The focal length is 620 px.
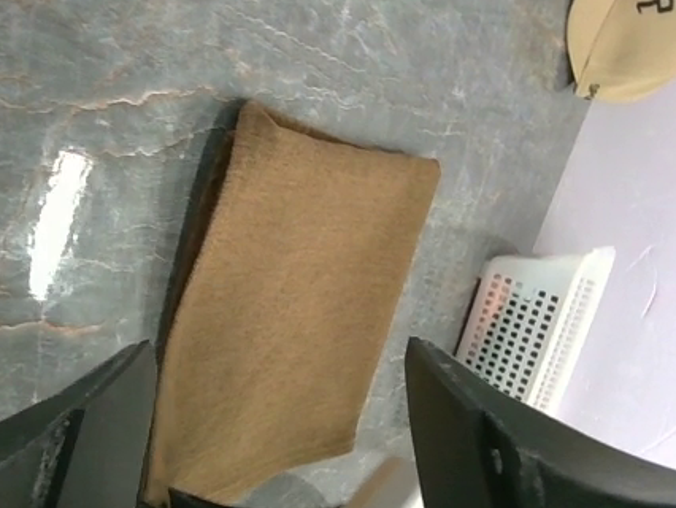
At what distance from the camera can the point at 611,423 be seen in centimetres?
87.2

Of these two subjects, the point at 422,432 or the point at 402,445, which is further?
the point at 402,445

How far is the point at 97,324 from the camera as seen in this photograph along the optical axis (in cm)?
25.7

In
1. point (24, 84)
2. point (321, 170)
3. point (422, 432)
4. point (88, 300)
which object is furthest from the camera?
point (321, 170)

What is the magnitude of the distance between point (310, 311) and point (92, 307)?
0.532 ft

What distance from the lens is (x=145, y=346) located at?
13.9cm

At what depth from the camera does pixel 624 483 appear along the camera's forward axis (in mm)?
71

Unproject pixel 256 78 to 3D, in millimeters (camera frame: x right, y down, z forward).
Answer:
(-39, -82, 293)

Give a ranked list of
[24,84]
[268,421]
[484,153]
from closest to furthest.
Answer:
[24,84]
[268,421]
[484,153]

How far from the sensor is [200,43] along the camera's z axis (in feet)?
0.84

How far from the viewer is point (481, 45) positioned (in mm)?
510

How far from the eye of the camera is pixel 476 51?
50.7 cm

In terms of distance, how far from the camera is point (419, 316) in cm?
60.5

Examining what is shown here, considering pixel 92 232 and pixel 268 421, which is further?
pixel 268 421

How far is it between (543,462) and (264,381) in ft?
1.00

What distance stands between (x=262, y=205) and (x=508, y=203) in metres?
0.49

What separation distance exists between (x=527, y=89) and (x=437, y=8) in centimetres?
25.5

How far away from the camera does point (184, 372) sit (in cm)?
30.6

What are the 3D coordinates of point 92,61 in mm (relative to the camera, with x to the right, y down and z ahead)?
(-87, -69, 216)

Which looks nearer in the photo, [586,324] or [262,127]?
[262,127]

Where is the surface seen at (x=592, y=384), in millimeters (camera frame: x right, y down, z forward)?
(352, 183, 888)

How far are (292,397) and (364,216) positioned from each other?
5.11 inches

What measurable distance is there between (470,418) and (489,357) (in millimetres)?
633
